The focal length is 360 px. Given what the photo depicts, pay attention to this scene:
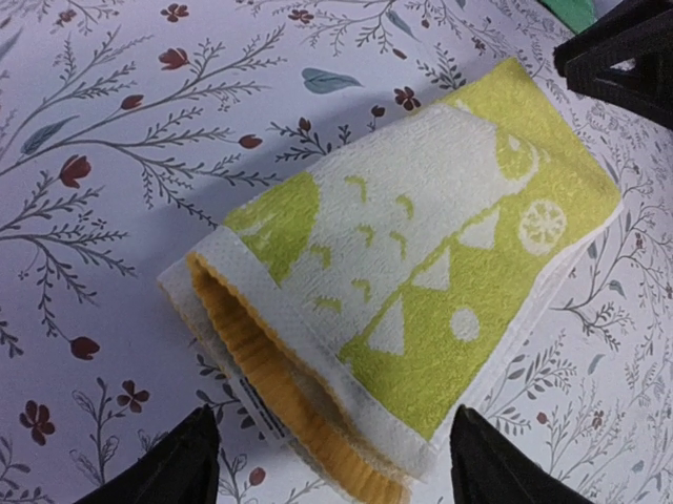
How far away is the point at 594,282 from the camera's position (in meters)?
0.20

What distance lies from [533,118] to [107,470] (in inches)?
11.01

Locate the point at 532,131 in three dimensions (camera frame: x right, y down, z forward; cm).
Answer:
(11.8, -6.9, 18.4)

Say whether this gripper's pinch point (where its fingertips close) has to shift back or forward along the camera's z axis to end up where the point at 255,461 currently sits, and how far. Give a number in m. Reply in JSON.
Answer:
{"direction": "forward", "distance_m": 0.024}

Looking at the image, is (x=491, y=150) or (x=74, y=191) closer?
(x=74, y=191)

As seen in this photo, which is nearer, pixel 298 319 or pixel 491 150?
pixel 298 319

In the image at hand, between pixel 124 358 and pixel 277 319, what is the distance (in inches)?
2.54

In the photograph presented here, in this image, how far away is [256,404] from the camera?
115 mm

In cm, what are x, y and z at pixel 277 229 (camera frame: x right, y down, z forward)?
(-1.9, -0.6, 11.7)

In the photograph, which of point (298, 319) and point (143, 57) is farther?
point (143, 57)

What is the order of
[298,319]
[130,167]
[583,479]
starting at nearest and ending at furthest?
1. [298,319]
2. [130,167]
3. [583,479]

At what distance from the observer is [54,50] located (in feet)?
0.44

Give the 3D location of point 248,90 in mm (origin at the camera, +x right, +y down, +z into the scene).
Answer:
(-41, -75, 159)

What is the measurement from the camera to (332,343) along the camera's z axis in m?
0.12

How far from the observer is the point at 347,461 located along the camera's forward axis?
10.7cm

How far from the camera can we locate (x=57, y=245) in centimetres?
11.6

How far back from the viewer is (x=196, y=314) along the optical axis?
0.11 metres

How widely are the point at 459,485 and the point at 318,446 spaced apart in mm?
48

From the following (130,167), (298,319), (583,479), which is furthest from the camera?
(583,479)

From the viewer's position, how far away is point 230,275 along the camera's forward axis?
0.335 ft

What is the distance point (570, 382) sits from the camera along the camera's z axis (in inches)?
6.74

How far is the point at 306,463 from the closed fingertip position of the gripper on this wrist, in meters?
0.04

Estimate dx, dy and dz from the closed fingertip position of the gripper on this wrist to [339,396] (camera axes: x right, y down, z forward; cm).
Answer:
(0.1, -0.4, 1.5)

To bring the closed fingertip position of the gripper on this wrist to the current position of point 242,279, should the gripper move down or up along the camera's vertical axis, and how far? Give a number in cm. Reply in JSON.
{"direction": "up", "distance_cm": 4.2}

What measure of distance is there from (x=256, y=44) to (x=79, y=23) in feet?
0.36

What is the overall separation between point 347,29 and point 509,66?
0.10 meters

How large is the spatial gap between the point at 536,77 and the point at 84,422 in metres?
0.36
